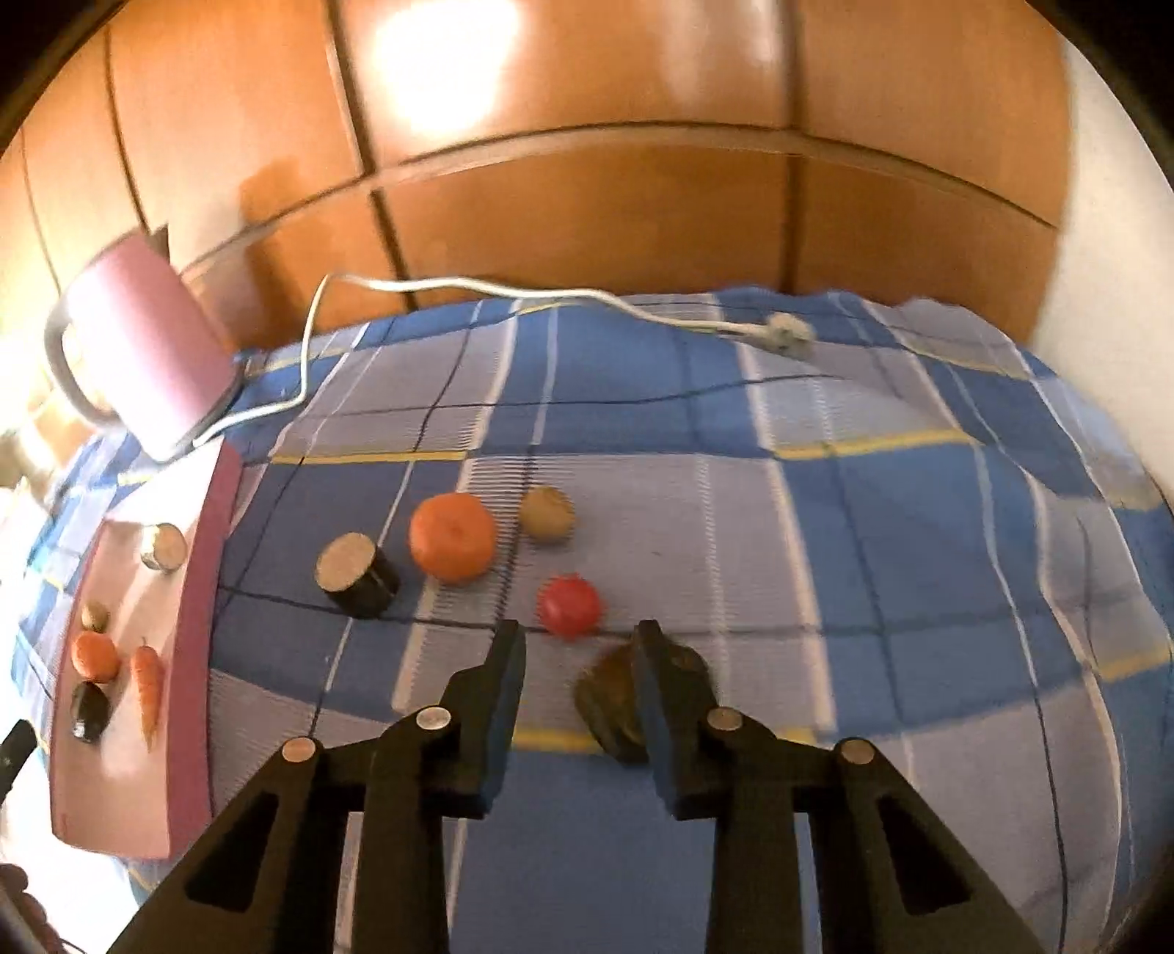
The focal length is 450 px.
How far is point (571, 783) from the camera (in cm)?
14.1
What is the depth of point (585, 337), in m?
0.304
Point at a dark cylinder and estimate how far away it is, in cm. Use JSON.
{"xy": [356, 572], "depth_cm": 18.1}
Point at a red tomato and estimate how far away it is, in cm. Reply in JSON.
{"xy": [569, 605], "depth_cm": 17.0}
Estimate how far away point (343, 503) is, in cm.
24.6
